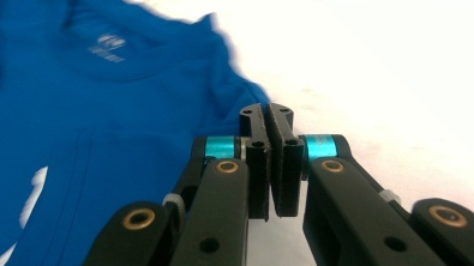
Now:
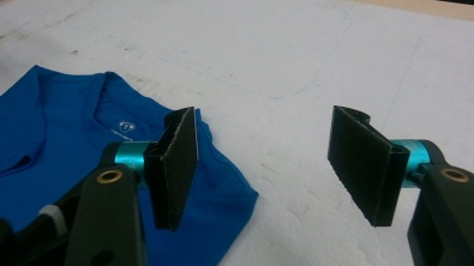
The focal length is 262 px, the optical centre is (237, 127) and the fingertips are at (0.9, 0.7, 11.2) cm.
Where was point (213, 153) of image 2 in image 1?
[229, 77]
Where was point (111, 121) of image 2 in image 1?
[88, 36]
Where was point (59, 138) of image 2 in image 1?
[20, 60]
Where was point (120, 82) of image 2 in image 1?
out of view
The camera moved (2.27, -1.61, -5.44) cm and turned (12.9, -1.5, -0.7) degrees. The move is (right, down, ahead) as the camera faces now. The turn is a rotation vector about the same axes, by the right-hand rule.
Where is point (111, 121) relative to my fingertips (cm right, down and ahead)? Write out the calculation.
Same point in image 1: (88, 36)
Lens distortion: small
Corrected for the turn = (88, 36) rotated by (-12.9, 1.5, 0.7) degrees = (105, 97)
Disparity in y = 97 - 121 = -24 px
Pixels from centre = 97 - 127 = -30 px
Depth = (focal length * move down - pixels from centre * move ahead) / disparity = (262 * (-1.61) - (-30) * (-5.44)) / (-24) = (-421.82 - 163.2) / (-24) = -585.02 / (-24) = 24.4 cm
Right of the camera = (x - centre x) * depth / focal length = (111 - 237) * 24.4 / 262 = -11.7 cm
Down from the camera = (y - centre y) * depth / focal length = (121 - 127) * 24.4 / 262 = -0.6 cm
From the fingertips = (right, down, depth) - fingertips = (-11.7, -0.6, 24.4) - (0.9, 0.7, 11.2) = (-12.6, -1.3, 13.2) cm
Between the fingers? no
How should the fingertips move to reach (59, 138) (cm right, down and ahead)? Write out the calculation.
Same point in image 1: (20, 60)
Lens distortion: small
Corrected for the turn = (20, 60) rotated by (-12.9, 1.5, 0.7) degrees = (38, 119)
Disparity in x = 38 - 59 = -21 px
Pixels from centre = 38 - 237 = -199 px
Depth = (focal length * move right - pixels from centre * move ahead) / disparity = (262 * 2.27 - (-199) * (-5.44)) / (-21) = (594.74 - 1082.56) / (-21) = -487.82 / (-21) = 23.2 cm
Right of the camera: about -16.0 cm
Down from the camera: about 0.9 cm
From the fingertips = (right, down, depth) - fingertips = (-16.0, 0.9, 23.2) - (0.9, 0.7, 11.2) = (-16.9, 0.2, 12.0) cm
Between the fingers? no
